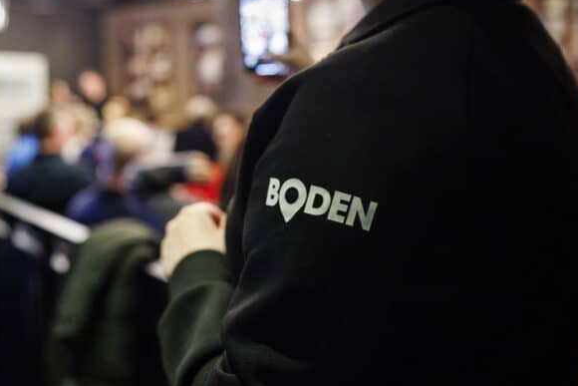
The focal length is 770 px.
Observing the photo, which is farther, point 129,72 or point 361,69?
point 129,72

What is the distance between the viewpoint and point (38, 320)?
115 inches

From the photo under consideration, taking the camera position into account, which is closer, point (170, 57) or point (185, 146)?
point (185, 146)

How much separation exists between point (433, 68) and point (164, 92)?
10.3 m

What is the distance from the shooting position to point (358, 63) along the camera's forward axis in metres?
0.80

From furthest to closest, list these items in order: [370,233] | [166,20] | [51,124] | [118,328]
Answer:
[166,20] → [51,124] → [118,328] → [370,233]

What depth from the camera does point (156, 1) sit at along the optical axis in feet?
36.1

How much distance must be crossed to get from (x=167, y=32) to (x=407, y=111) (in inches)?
397

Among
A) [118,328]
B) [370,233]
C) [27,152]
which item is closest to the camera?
[370,233]

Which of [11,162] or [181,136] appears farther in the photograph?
[181,136]

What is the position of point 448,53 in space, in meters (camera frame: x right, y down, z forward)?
(0.16, -0.14, 0.80)

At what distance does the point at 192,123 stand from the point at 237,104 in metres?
1.16

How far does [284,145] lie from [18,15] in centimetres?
1210

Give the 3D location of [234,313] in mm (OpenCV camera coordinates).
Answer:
(-58, 127, 827)

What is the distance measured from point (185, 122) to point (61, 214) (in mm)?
4219

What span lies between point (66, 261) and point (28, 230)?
56cm

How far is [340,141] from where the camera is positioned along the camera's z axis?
2.54ft

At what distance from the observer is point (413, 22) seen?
83cm

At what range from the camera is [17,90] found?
11290 mm

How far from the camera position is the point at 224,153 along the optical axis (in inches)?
199

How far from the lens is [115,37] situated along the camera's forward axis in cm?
1144

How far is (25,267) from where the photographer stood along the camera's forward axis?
3.07m

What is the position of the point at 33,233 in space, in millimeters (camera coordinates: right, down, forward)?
(-989, 159, 2955)
